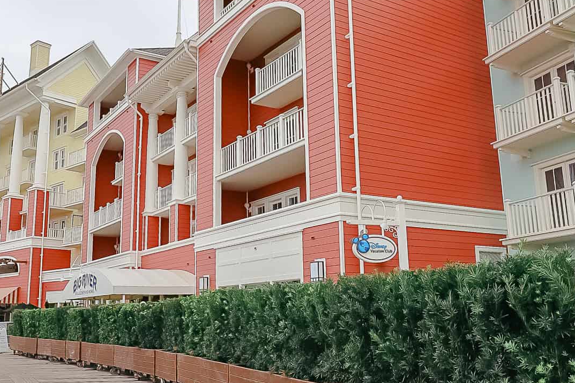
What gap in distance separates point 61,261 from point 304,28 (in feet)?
88.9

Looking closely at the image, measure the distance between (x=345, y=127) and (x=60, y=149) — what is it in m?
30.6

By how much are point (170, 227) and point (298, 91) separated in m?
8.29

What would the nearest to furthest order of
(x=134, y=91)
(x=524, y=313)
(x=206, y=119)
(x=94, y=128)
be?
1. (x=524, y=313)
2. (x=206, y=119)
3. (x=134, y=91)
4. (x=94, y=128)

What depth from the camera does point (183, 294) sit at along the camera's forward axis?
2083 centimetres

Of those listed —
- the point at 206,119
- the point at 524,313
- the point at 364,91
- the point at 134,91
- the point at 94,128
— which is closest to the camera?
the point at 524,313

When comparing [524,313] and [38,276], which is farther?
[38,276]

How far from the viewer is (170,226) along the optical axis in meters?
22.9

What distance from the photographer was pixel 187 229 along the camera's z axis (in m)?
22.4

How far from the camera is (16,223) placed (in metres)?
39.0

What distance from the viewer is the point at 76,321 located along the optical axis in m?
19.6

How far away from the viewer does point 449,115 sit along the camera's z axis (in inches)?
669

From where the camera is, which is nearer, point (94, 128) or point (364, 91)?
point (364, 91)

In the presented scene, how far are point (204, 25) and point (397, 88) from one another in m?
8.20

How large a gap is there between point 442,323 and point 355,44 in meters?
11.1

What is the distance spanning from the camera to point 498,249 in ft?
55.6

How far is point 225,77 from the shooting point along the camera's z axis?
20778mm

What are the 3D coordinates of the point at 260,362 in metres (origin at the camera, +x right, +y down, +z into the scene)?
(-0.40, 2.53, 8.77)

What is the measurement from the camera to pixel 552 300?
178 inches

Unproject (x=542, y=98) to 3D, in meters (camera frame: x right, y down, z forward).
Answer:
(6.43, -2.35, 15.20)

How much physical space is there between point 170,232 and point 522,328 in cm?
1933

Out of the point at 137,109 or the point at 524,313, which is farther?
the point at 137,109

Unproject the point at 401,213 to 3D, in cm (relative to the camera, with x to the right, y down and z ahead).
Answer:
(284, 55, 1499)
